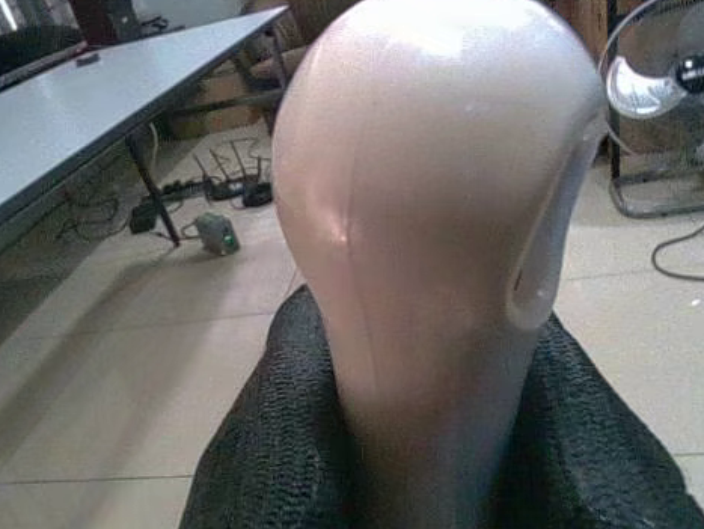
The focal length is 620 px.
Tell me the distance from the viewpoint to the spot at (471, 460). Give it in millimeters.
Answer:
64
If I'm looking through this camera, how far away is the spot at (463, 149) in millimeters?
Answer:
66
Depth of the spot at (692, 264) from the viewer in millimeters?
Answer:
1279
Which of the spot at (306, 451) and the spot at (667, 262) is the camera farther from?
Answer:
spot at (667, 262)
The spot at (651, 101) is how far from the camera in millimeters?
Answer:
1415
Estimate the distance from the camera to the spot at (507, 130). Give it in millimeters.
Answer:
68
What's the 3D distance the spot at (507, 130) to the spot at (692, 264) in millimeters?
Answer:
1400
